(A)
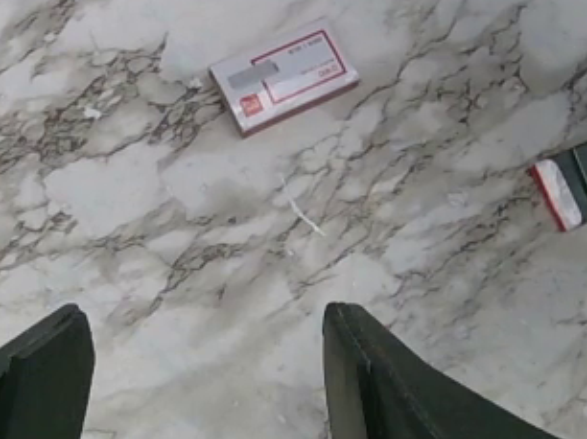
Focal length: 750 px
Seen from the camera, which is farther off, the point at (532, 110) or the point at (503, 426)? point at (532, 110)
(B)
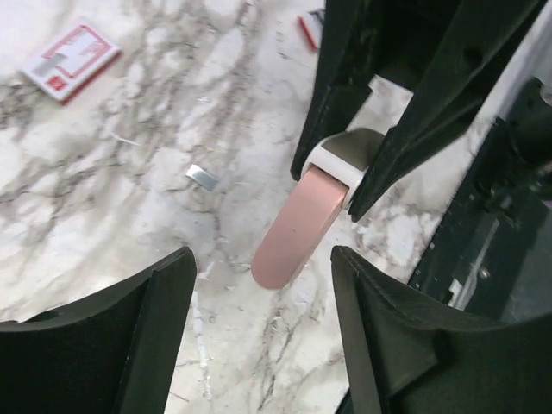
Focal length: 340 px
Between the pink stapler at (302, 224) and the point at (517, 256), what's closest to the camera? pink stapler at (302, 224)
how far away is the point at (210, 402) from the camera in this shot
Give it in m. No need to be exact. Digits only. 0.28
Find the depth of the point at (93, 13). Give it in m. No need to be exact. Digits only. 0.29
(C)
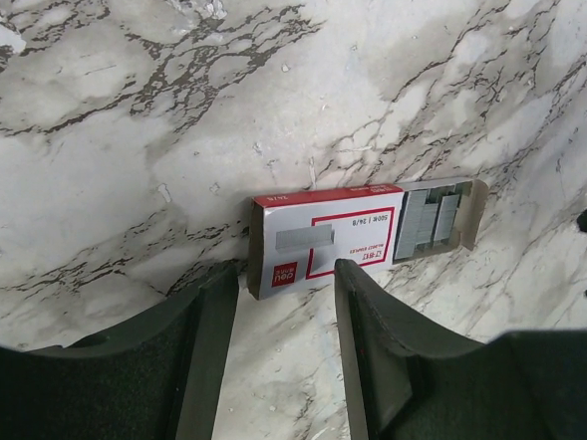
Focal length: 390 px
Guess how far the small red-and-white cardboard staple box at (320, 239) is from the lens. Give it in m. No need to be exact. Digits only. 0.15
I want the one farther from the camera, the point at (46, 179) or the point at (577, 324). point at (577, 324)
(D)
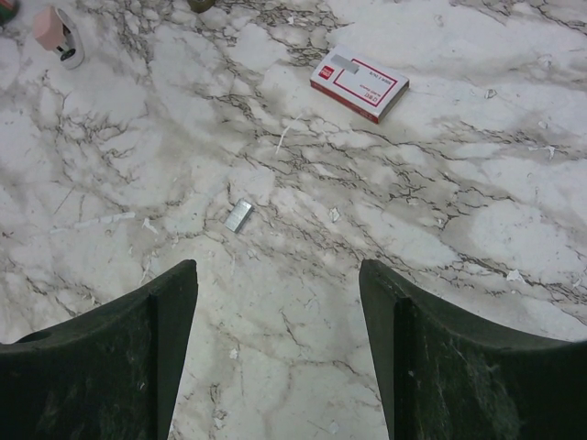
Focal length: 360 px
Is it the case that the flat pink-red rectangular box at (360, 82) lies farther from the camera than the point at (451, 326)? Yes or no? yes
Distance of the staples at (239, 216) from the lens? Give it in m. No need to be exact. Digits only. 0.28
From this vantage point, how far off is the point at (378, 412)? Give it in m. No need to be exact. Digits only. 0.22
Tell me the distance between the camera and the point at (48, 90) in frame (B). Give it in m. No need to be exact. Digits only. 0.26
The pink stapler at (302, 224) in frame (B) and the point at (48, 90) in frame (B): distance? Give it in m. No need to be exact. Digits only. 0.24
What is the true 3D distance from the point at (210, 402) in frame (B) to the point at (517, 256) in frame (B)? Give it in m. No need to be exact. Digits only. 0.38
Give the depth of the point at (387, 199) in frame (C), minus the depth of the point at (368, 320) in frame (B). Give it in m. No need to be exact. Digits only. 0.07
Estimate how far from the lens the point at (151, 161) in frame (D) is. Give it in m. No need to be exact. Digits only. 0.32
